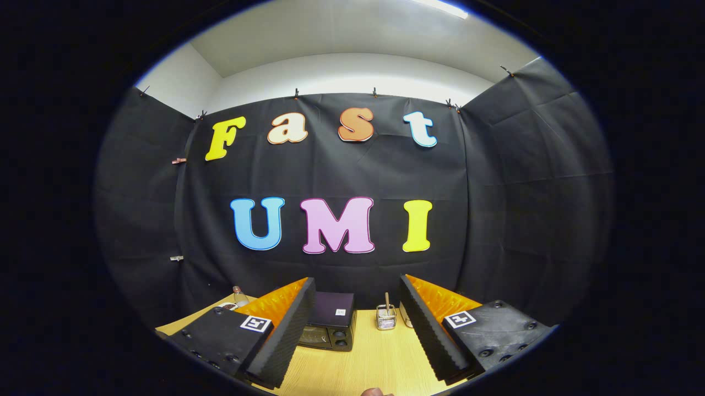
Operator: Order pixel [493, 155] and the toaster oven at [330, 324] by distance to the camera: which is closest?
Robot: The toaster oven at [330, 324].
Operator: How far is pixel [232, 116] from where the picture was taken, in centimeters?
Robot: Around 88.6 cm.
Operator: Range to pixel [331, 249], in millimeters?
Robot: Around 874 mm.
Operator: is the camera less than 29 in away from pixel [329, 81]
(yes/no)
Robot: No.
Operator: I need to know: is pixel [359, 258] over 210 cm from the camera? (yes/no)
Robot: No.
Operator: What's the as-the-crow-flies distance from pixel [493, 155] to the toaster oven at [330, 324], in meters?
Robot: Around 1.142 m.
